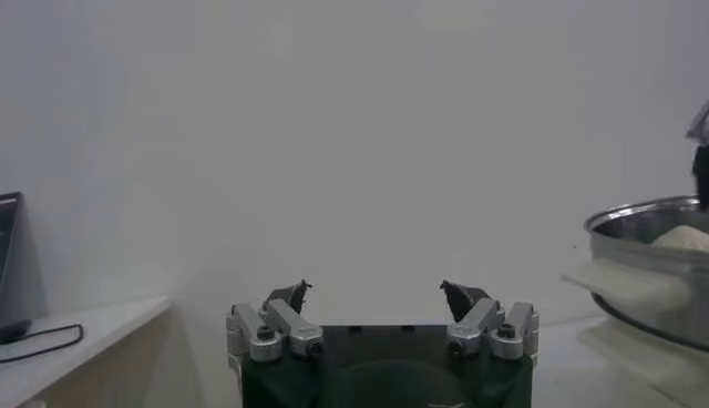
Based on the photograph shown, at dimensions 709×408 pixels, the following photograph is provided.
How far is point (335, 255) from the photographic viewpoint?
0.634 meters

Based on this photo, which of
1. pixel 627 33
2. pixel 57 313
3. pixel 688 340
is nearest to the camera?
pixel 688 340

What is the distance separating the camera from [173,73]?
1.935 feet

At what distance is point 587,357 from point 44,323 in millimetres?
868

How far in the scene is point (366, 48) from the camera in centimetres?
58.3

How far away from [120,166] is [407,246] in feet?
1.663

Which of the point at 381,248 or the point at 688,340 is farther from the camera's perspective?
the point at 381,248

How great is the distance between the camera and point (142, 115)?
1.967ft

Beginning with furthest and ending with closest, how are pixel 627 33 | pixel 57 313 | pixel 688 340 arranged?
pixel 57 313 → pixel 627 33 → pixel 688 340

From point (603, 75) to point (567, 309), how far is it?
39.7 cm

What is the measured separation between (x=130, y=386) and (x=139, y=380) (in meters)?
0.021

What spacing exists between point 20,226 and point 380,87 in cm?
66.4

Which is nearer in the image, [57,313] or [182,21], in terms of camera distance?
[182,21]

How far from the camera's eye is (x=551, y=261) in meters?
0.635

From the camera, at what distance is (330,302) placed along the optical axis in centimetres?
64.8

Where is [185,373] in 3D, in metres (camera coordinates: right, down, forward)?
(-0.318, 0.312, 0.674)

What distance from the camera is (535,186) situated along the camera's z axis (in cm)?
61.6

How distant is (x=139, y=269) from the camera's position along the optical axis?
64.1cm

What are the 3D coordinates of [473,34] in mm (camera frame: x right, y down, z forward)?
(187, -272, 579)

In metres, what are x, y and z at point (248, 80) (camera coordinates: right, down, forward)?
(-0.175, -0.203, 0.591)

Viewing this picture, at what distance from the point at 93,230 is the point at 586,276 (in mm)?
731

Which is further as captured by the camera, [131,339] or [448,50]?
[131,339]

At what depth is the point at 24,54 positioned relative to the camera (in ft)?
1.915
